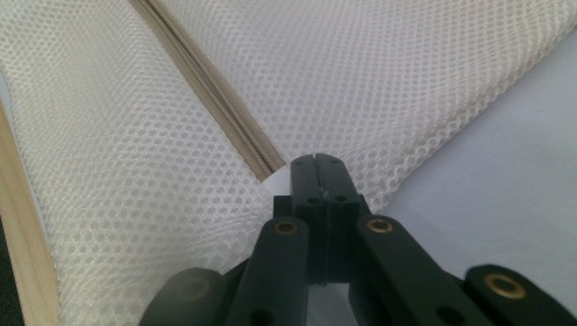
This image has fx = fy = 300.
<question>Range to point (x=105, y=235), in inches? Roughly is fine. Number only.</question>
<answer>5</answer>
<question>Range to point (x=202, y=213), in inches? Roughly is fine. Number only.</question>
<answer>5</answer>
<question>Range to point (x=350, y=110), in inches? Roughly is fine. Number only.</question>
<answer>7</answer>
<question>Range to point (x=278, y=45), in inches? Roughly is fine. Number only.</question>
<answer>8</answer>
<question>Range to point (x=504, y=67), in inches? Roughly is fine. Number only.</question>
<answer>7</answer>
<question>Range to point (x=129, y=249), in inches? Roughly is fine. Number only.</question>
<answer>5</answer>
